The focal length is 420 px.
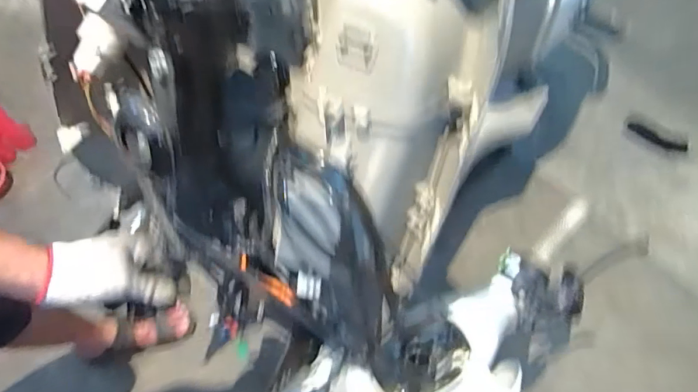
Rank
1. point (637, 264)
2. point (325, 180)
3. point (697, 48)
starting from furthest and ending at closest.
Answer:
1. point (697, 48)
2. point (637, 264)
3. point (325, 180)

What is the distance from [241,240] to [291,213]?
11.8cm

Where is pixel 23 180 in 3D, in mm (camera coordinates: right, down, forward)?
(-975, -47, 1260)

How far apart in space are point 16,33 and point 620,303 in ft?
7.103

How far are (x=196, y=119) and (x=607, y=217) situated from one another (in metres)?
1.254

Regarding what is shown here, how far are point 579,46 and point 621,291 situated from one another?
0.985 metres

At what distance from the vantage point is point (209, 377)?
1010 mm

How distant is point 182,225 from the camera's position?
0.388 m

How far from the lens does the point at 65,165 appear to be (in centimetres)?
127.6

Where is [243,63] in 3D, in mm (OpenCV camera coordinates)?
(-98, -123, 393)

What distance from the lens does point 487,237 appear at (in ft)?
4.184

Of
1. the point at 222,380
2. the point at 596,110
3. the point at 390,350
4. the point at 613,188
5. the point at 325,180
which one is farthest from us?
the point at 596,110

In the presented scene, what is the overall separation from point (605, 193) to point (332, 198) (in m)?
1.280

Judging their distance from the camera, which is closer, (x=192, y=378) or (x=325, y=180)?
(x=325, y=180)

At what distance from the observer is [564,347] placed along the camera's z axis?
3.426ft

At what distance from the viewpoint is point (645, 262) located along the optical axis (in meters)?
1.151

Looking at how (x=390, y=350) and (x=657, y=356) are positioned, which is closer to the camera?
(x=390, y=350)

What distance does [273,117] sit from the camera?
1.238ft

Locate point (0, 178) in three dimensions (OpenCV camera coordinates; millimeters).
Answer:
(-1024, -53, 1234)

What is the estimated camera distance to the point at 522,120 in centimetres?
88.0

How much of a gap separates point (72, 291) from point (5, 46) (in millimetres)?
1636

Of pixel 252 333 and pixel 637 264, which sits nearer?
pixel 252 333

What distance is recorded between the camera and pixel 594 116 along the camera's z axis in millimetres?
1460
